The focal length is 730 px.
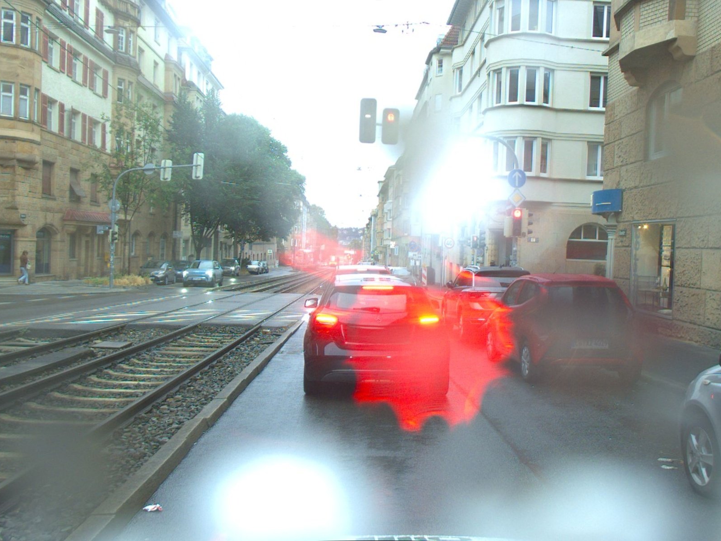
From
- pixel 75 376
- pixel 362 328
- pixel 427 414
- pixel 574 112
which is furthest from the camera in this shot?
pixel 574 112

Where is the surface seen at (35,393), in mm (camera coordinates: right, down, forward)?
(-3808, 1379, 8621)

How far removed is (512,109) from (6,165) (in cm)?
2419

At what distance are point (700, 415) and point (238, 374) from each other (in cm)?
628

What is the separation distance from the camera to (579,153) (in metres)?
35.1

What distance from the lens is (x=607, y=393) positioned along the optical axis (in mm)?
9516

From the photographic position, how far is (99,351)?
41.5ft

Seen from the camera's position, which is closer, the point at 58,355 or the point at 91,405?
the point at 91,405

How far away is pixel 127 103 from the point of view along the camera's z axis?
1623 inches

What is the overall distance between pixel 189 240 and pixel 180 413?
66.4 m

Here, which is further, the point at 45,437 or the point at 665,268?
the point at 665,268

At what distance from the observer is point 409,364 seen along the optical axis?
8.43m

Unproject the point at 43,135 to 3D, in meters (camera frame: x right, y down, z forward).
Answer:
(-16.19, -6.57, 37.43)

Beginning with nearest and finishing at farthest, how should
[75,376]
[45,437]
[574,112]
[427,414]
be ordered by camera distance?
[45,437], [427,414], [75,376], [574,112]

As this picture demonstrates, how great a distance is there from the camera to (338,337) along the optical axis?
8409 millimetres

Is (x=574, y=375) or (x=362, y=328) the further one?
(x=574, y=375)

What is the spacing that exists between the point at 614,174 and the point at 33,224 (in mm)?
28971

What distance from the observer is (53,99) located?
127 feet

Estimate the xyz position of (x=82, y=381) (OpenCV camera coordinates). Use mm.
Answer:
(-3781, 1442, 9991)

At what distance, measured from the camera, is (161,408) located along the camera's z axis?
8089 millimetres

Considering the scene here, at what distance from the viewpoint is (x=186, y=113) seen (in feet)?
186

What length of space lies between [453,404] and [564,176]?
28.8 m

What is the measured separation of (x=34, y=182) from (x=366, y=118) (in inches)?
855
